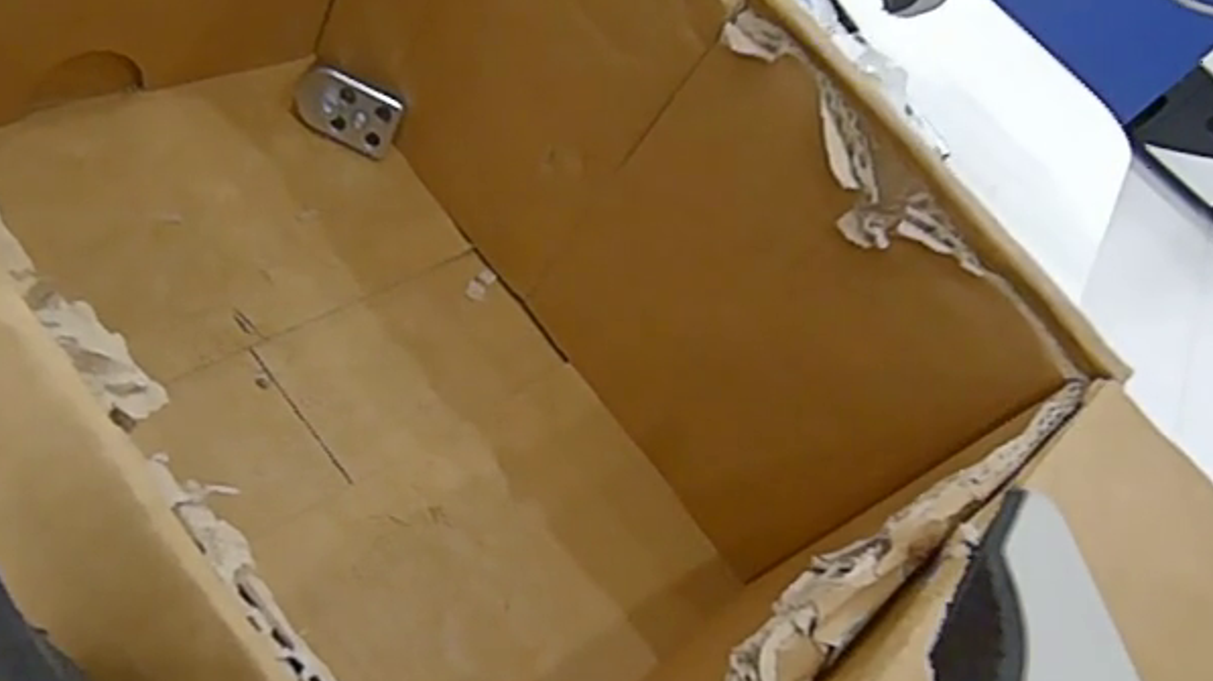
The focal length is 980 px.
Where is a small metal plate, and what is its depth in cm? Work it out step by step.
Pixel: (352, 110)
Opposite edges: (298, 87), (397, 134)
Apparent span = √((397 - 298)² + (134 - 87)²) = 110 px
Actual span ≈ 4.6 cm
Distance from the camera = focal length × actual span / apparent span = 980 × 4.6 / 110 = 41.0 cm
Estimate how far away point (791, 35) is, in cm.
30.7
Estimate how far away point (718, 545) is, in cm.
39.2
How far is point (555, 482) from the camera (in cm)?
37.3
